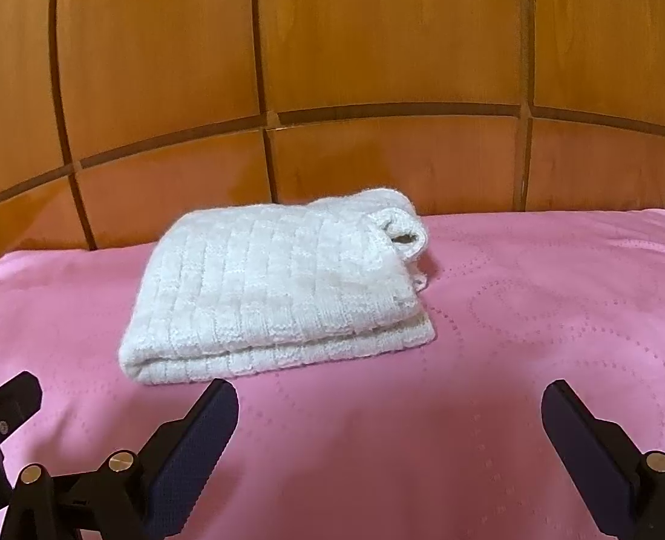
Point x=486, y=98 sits 48 centimetres from the camera.
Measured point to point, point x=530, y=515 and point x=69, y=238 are 79 centimetres apart.
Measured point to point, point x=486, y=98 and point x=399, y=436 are 49 centimetres apart.
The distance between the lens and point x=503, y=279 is 34 centimetres.
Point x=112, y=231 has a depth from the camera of 59 centimetres.
